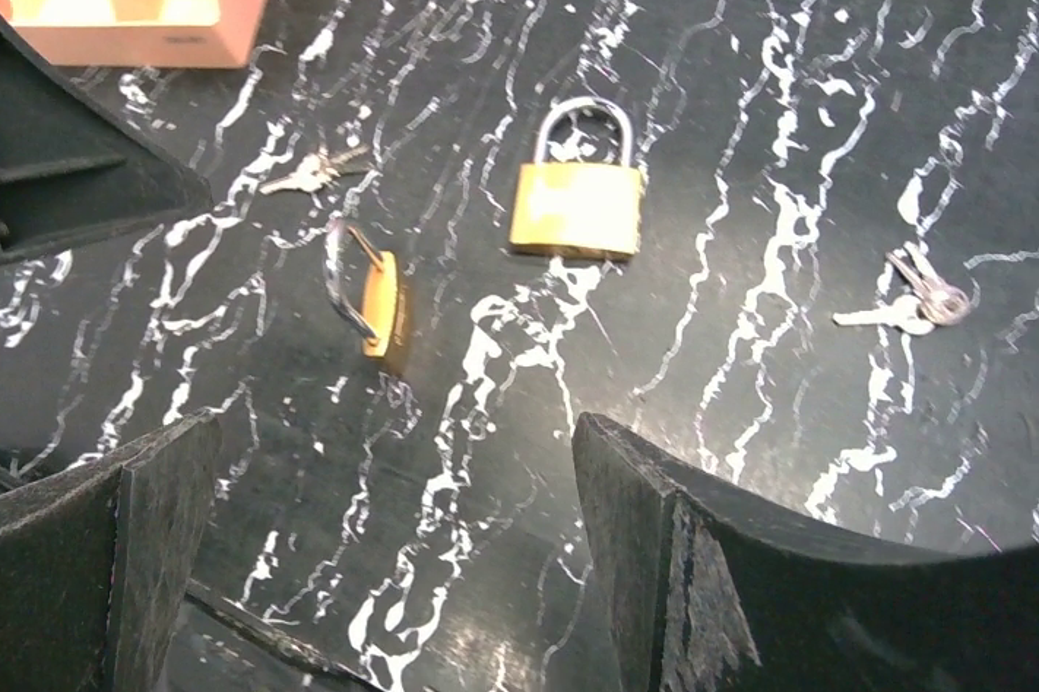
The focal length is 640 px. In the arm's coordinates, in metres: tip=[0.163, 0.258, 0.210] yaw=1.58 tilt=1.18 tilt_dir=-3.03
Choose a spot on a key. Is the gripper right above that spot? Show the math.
Key: at (896, 316)
Going straight down, the gripper lands at: (498, 491)
Offset right in the image: about 0.204 m
Offset up in the image: about 0.079 m
Image right, in the arm's axes = (cos(yaw), sin(yaw)) = (cos(1.58), sin(1.58)) = (-0.009, 1.000)
Image up, in the arm's axes = (-sin(yaw), cos(yaw)) = (-1.000, -0.009)
Move = offset right * image right + offset up * image up = 0.204 * (-0.009, 1.000) + 0.079 * (-1.000, -0.009) = (-0.081, 0.203) m
Target = tip + move = (0.163, 0.258) + (-0.081, 0.203) = (0.082, 0.461) m
Length of the move = sqrt((-0.081)^2 + 0.203^2) = 0.219 m
Lined up (within 0.02 m)? 0.219 >= 0.02, so no
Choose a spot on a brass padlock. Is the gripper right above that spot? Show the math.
Brass padlock: at (577, 199)
Going straight down, the gripper lands at: (498, 491)
Offset right in the image: about 0.053 m
Offset up in the image: about 0.155 m
Image right, in the arm's axes = (cos(yaw), sin(yaw)) = (cos(1.58), sin(1.58)) = (-0.009, 1.000)
Image up, in the arm's axes = (-sin(yaw), cos(yaw)) = (-1.000, -0.009)
Move = offset right * image right + offset up * image up = 0.053 * (-0.009, 1.000) + 0.155 * (-1.000, -0.009) = (-0.155, 0.052) m
Target = tip + move = (0.163, 0.258) + (-0.155, 0.052) = (0.008, 0.310) m
Length of the move = sqrt((-0.155)^2 + 0.052^2) = 0.163 m
Lined up (within 0.02 m)? 0.163 >= 0.02, so no
